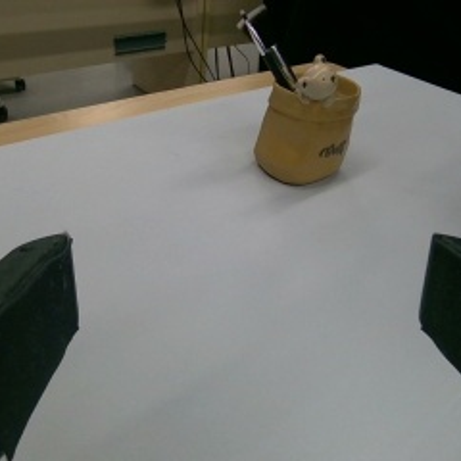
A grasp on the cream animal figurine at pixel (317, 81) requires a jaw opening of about 1.0in.
